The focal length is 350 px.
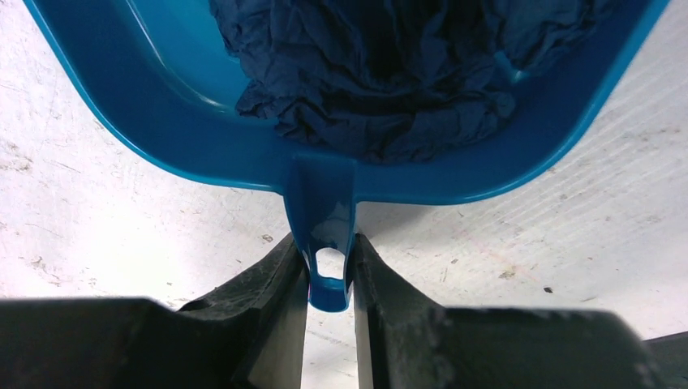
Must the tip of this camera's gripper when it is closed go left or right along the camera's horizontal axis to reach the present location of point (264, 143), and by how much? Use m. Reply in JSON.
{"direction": "left", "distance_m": 0.017}

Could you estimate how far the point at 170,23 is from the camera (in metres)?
0.091

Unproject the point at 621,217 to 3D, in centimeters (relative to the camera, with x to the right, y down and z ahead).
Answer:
(9.6, 0.6, 12.0)

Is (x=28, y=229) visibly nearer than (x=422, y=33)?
No

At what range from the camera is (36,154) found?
13.9 centimetres

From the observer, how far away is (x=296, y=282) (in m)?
0.112

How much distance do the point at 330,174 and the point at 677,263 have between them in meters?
0.140

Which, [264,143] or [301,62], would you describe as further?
[264,143]

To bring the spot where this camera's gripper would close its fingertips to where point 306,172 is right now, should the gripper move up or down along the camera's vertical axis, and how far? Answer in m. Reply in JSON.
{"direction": "up", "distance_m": 0.025}

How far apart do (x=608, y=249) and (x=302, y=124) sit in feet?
0.409

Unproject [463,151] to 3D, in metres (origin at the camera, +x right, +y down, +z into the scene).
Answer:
(0.033, -0.013, 0.096)

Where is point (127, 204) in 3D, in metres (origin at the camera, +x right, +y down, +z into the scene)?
(-0.096, 0.003, 0.156)

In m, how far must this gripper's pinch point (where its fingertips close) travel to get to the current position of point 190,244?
0.075

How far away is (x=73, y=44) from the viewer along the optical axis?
7.7cm

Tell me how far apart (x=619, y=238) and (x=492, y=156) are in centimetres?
7.7

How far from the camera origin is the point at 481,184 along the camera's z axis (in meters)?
0.088

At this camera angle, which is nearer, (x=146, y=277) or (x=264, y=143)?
(x=264, y=143)

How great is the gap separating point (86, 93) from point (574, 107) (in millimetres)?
110

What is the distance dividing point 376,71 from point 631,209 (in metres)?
0.101

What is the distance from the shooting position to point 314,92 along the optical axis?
87 millimetres

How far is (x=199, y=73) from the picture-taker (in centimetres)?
10.0

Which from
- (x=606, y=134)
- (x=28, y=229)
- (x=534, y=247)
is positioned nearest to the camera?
(x=606, y=134)

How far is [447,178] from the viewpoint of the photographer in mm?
92

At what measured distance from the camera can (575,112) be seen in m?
0.075

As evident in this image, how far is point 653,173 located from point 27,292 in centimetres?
37.4

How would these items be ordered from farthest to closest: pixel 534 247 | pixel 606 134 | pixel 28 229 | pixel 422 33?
pixel 28 229, pixel 534 247, pixel 606 134, pixel 422 33

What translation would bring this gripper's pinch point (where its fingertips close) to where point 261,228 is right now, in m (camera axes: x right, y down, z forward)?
(-0.031, -0.004, 0.007)
